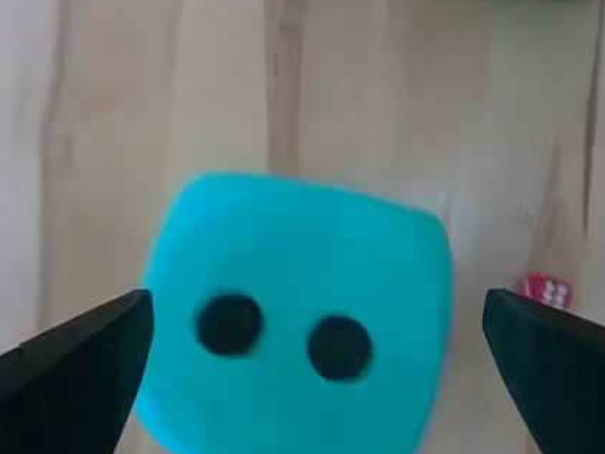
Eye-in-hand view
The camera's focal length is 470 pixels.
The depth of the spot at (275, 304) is 11.0 cm.
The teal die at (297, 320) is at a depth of 10.9 cm.
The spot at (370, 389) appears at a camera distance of 10.8 cm.
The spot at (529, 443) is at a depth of 19.1 cm.
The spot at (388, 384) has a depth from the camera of 10.8 cm.
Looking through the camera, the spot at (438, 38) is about 19.6 cm away.
